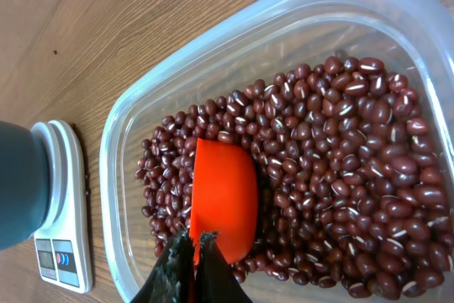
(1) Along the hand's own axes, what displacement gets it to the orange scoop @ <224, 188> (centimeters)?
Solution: 1 cm to the right, 1 cm up, 3 cm forward
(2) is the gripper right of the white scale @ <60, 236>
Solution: yes
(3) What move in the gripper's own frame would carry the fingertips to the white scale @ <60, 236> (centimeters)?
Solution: 17 cm to the left, 17 cm down, 19 cm forward
